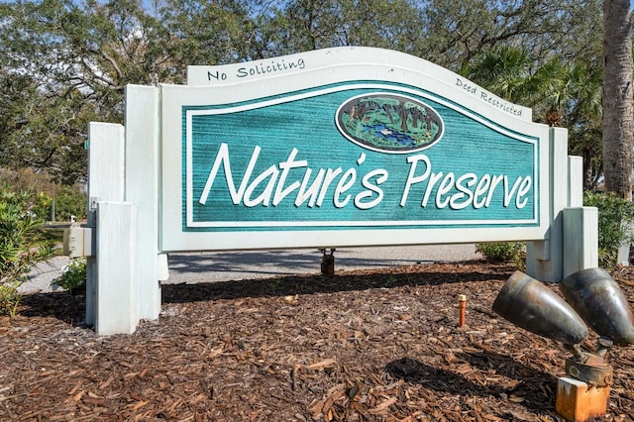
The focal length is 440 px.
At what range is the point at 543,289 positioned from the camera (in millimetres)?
2621

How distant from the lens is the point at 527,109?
239 inches

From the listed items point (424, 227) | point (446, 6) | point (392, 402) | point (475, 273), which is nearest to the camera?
point (392, 402)

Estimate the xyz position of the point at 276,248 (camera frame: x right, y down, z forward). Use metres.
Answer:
(-0.44, 0.40, 4.77)

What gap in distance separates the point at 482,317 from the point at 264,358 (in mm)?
2247

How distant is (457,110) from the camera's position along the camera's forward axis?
5574mm

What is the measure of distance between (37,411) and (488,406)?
2.75m

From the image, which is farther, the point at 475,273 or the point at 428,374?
the point at 475,273

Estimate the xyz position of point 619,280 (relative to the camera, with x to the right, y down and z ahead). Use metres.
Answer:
(4.04, 0.93, 5.86)

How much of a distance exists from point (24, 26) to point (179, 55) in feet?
16.2

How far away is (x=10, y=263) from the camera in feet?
14.3

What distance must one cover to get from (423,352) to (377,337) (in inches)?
17.2

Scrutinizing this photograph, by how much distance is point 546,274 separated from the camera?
6164 millimetres

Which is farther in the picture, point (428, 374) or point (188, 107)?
point (188, 107)

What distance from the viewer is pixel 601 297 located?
268cm

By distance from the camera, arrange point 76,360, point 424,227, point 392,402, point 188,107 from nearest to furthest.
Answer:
point 392,402 < point 76,360 < point 188,107 < point 424,227

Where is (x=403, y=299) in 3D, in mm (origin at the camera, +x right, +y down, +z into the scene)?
(976, 999, 4945)

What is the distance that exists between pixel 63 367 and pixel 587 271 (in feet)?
12.2

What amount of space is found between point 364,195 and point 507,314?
8.72 ft

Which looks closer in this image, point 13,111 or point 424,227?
point 424,227

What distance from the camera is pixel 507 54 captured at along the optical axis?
12.4 meters

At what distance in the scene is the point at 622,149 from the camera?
27.1ft

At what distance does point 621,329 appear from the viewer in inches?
104
